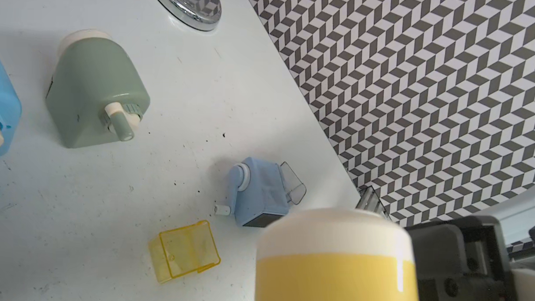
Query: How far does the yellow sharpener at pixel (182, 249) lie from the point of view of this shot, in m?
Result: ~0.335 meters
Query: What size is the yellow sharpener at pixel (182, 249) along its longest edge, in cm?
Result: ~7.7 centimeters
